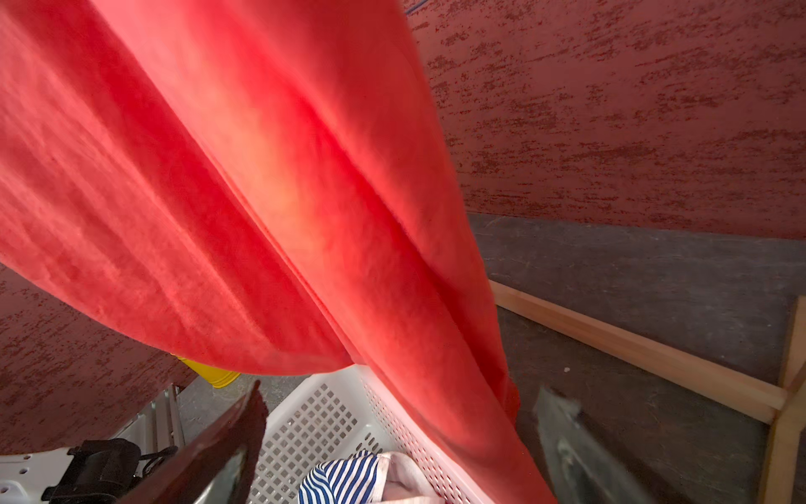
To line the gripper up with the white basket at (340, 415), it needs to move 8 cm left.
Moving straight along its axis, the tool tip reaches the level of the white basket after 18 cm.
In gripper coordinates, the vertical delta from the gripper's pointing axis to the white basket is 27 cm down.
